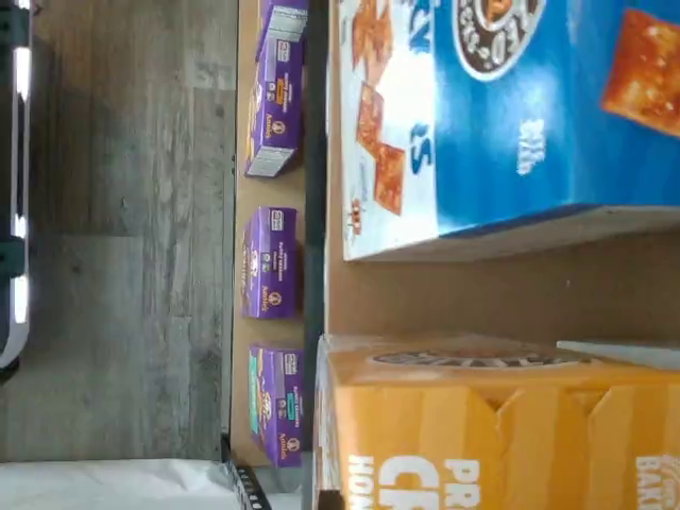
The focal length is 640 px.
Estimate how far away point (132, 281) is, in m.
1.010
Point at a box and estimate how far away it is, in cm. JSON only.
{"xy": [274, 369], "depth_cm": 78.5}
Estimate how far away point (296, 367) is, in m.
0.791
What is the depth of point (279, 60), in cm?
81.3
